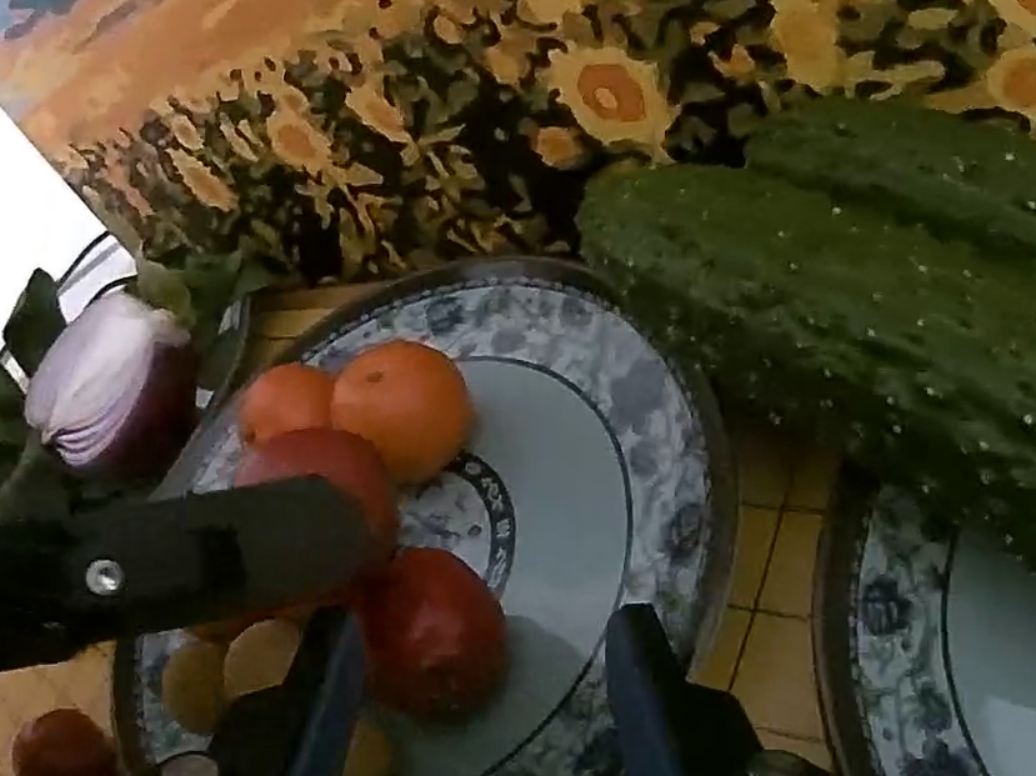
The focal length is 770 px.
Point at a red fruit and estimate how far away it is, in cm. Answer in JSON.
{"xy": [435, 630], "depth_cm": 13.5}
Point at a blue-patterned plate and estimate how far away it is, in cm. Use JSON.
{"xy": [587, 495], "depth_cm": 16.7}
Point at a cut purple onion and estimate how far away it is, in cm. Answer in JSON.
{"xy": [109, 405], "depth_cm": 22.9}
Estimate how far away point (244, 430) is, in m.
0.20
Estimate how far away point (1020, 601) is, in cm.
10.7
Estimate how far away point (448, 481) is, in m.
0.19
